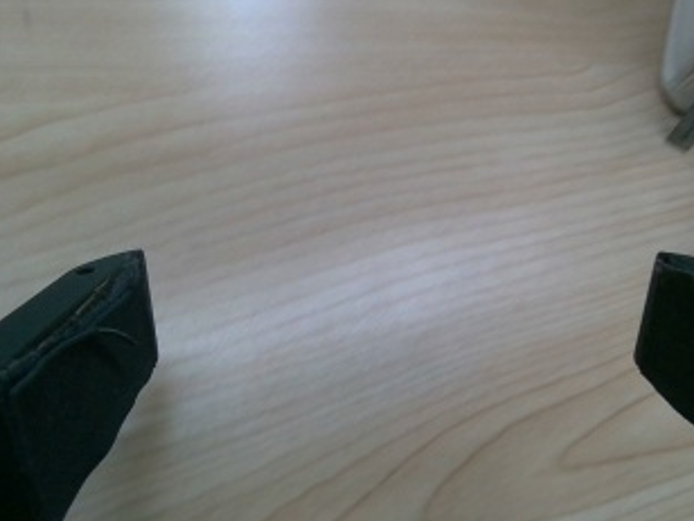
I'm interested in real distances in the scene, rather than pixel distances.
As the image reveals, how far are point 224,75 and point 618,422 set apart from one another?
0.500ft

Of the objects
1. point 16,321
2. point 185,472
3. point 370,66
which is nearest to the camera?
point 16,321

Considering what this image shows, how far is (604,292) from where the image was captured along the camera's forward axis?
14.9cm

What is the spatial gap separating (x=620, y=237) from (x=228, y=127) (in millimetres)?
130

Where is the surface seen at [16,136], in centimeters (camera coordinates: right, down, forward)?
(-8.7, -3.3, 12.7)

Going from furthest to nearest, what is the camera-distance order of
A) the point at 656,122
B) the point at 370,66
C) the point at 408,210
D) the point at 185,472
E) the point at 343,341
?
the point at 656,122 > the point at 370,66 > the point at 408,210 > the point at 343,341 > the point at 185,472

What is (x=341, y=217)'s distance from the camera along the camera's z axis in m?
0.14

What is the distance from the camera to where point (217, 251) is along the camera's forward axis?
4.94 inches

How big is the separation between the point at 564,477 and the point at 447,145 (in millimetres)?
103

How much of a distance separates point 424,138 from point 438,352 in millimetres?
73

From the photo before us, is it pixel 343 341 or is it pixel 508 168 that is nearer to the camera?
pixel 343 341

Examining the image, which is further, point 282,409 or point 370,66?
point 370,66

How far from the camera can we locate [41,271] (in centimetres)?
11.3

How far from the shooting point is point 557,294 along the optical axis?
0.14 m

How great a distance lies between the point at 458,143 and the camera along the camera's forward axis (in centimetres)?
16.4

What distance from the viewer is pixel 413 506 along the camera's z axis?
108 mm

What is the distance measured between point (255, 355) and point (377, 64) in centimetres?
11.3

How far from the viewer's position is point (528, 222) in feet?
0.51

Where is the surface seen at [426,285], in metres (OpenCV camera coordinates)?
(0.022, 0.007, 0.135)

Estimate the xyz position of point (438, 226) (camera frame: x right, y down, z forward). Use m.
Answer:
(0.027, -0.010, 0.146)

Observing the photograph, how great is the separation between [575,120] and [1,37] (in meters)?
0.19

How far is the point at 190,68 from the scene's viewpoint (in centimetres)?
15.2
